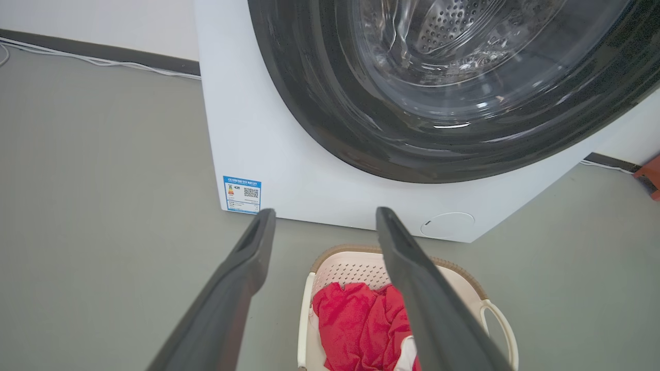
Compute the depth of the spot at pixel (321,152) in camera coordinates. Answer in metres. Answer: About 0.421 metres.
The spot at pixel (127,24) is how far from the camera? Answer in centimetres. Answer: It's 82.6 centimetres away.
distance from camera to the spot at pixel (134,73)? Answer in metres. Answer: That's 0.843 metres.
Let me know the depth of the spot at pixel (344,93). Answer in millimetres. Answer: 331 millimetres from the camera.
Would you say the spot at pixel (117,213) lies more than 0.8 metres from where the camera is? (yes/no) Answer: no
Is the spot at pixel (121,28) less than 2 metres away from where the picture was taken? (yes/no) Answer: yes
